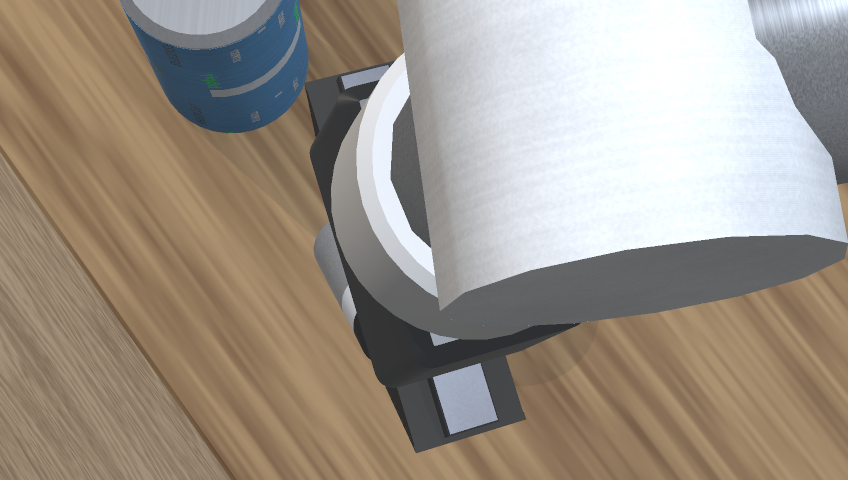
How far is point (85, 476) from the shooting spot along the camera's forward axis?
63.80 inches

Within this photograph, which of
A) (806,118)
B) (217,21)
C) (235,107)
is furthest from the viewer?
(235,107)

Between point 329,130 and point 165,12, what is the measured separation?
20.3cm

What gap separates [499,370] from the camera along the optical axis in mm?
471

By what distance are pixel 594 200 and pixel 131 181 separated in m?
0.486

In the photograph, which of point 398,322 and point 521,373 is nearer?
point 398,322

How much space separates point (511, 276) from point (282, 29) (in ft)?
1.274

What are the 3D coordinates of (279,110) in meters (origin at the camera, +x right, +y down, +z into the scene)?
(-0.062, -0.056, 0.714)

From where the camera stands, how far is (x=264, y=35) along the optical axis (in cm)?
62.2

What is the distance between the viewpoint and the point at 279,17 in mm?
623

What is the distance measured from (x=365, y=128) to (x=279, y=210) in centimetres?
36.0

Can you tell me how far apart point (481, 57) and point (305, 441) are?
0.444 m

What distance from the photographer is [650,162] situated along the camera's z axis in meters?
0.258

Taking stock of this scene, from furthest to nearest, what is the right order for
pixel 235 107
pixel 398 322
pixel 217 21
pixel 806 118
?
pixel 235 107 → pixel 217 21 → pixel 398 322 → pixel 806 118

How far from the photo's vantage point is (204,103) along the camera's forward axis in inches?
26.72

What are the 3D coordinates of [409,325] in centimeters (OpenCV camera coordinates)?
(-0.4, 2.1, 40.3)

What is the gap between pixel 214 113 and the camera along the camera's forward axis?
0.691 m

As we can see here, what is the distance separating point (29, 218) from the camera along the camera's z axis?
5.491 ft

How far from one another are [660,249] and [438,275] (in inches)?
1.76

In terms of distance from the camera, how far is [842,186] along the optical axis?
72.2cm

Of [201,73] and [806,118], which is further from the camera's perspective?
[201,73]

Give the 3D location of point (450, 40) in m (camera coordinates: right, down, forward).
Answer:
(0.004, -0.033, 0.277)
